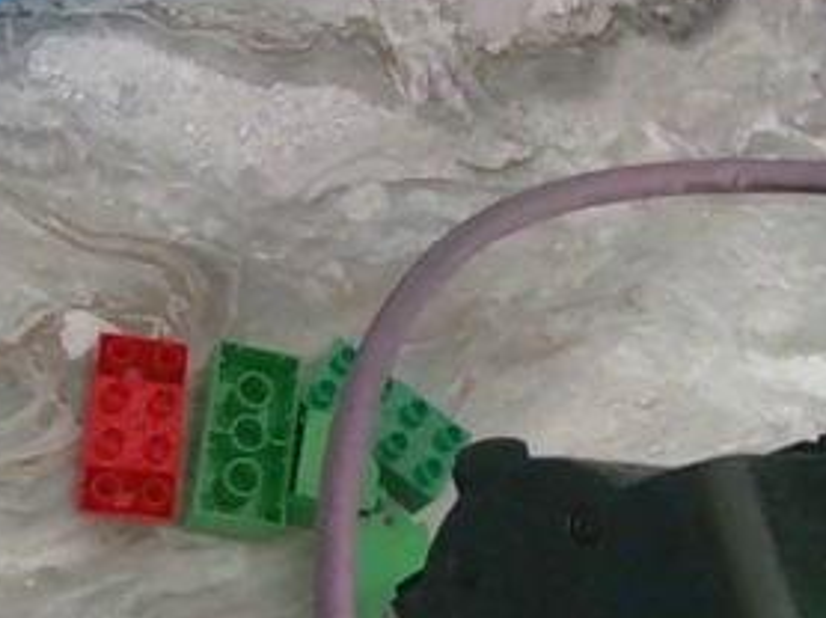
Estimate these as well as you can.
If this photo were rotated 180 degrees, would the red lego at (138, 384) end up right of centre? Yes
For someone looking through this camera's viewfinder, is the red lego at (138, 384) on their left or right? Left
